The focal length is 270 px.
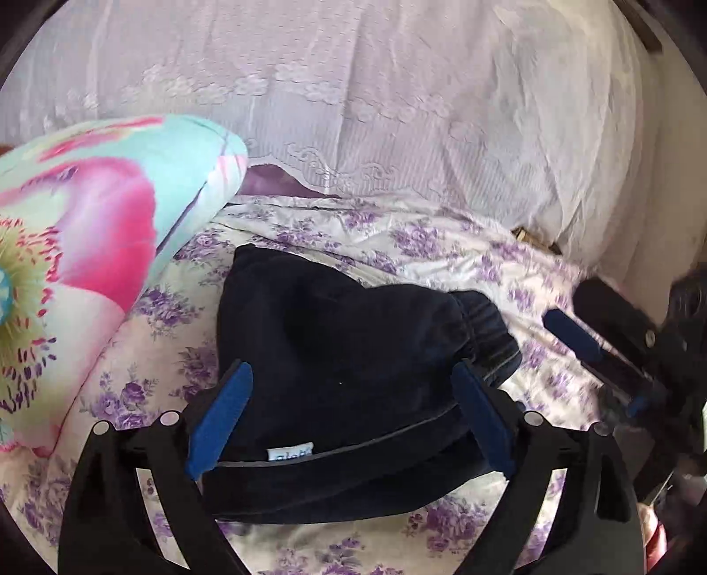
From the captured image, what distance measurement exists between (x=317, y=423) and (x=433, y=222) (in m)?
0.31

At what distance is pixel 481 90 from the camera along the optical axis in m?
0.30

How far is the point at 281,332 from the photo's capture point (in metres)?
0.18

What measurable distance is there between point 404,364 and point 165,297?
0.21 metres

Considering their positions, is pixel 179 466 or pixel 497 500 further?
pixel 497 500

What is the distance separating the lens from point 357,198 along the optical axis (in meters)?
0.39

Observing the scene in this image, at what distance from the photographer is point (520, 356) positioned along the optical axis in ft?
0.74

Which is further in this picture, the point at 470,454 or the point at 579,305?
the point at 470,454

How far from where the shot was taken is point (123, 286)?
135mm

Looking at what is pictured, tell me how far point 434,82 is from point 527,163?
0.646 ft

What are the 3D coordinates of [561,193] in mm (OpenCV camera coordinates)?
(380, -175, 360)

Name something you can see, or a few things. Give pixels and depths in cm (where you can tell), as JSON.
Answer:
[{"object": "white label", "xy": [290, 454], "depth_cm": 12.0}, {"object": "floral bedspread", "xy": [442, 247], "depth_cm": 34.9}, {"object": "white lace curtain", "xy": [354, 110]}]

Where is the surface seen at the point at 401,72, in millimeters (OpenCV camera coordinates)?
(72, -318, 297)

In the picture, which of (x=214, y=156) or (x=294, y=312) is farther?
(x=214, y=156)

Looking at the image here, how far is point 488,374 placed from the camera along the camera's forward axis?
0.21 meters

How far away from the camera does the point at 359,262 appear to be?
12.85 inches

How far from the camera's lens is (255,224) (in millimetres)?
329

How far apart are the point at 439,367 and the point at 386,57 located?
0.41 m
